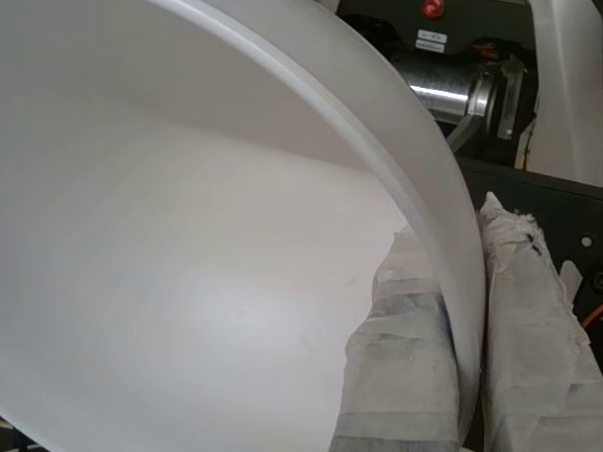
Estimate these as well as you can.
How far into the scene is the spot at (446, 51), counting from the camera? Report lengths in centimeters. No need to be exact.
87 centimeters
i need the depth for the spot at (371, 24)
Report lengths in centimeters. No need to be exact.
90 centimeters
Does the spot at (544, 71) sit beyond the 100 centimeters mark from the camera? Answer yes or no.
no
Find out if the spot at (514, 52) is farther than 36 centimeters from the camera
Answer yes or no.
yes
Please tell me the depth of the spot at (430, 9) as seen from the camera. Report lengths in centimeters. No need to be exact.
85 centimeters
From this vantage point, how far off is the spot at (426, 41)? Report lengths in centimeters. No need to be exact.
87 centimeters
